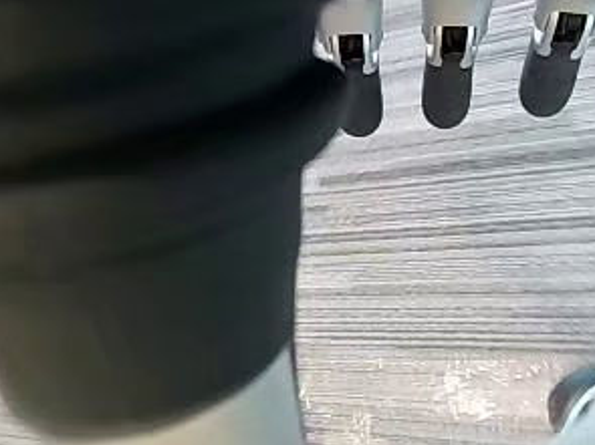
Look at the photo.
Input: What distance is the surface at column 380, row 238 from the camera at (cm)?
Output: 67.1 cm.
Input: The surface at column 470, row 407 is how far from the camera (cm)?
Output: 59.4 cm.
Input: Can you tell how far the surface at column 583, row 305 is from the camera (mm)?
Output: 540 mm.
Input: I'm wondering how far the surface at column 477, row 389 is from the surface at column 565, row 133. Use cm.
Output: 26.5 cm.
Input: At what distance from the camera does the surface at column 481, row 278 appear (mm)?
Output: 599 mm.
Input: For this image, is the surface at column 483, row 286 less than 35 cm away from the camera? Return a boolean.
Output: False
